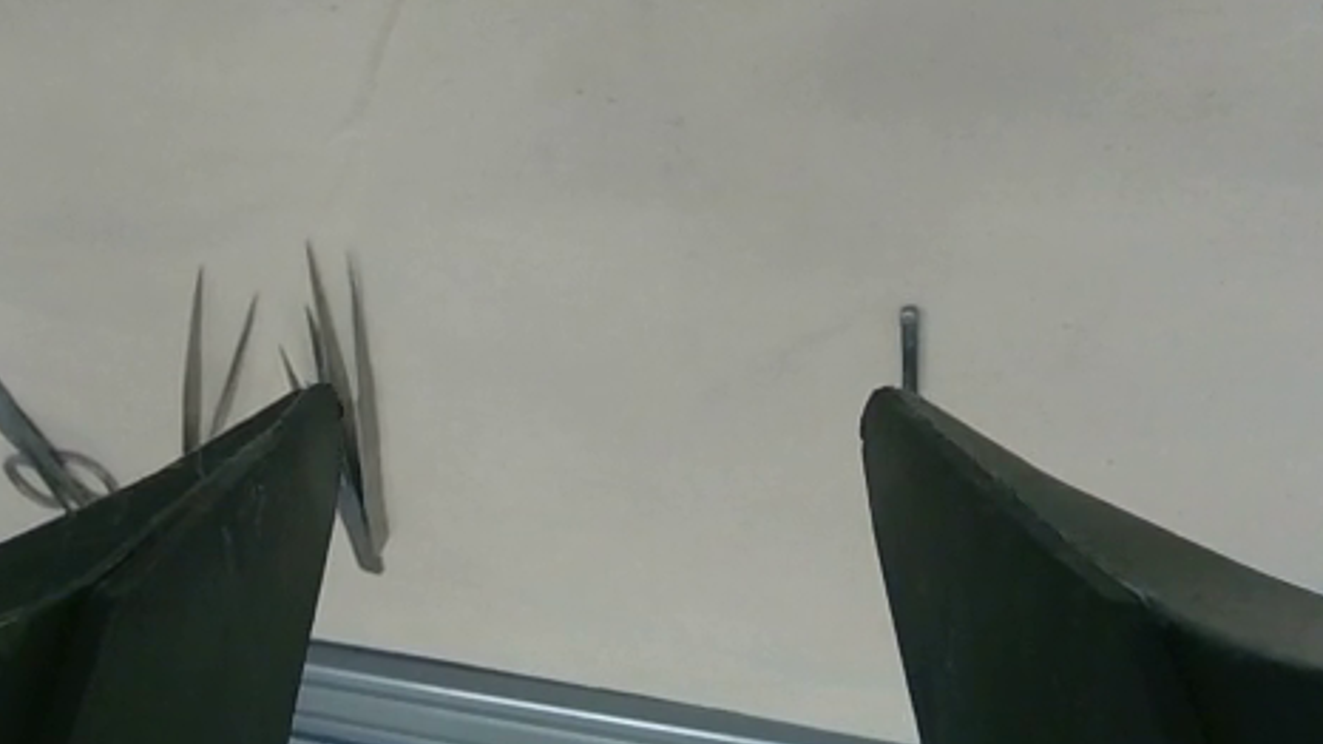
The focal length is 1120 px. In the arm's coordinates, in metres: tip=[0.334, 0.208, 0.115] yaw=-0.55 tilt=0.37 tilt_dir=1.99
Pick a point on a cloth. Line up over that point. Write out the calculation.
Cloth: pixel (816, 4)
Going straight down, the gripper lands at: (758, 70)
Offset right in the picture ≈ 0.010 m
Offset up in the picture ≈ 0.016 m
Picture right, in the arm's axes = (cos(yaw), sin(yaw)) = (cos(-0.55), sin(-0.55)) = (0.853, -0.523)
Picture up, in the arm's axes = (-sin(yaw), cos(yaw)) = (0.523, 0.853)
Move = offset right × picture right + offset up × picture up = 0.010 × (0.853, -0.523) + 0.016 × (0.523, 0.853) = (0.017, 0.008) m
Goal = tip + move = (0.334, 0.208) + (0.017, 0.008) = (0.351, 0.216) m
Length of the move = √(0.017² + 0.008²) = 0.019 m
Lined up before the move (within 0.02 m)? 0.019 < 0.02, so yes
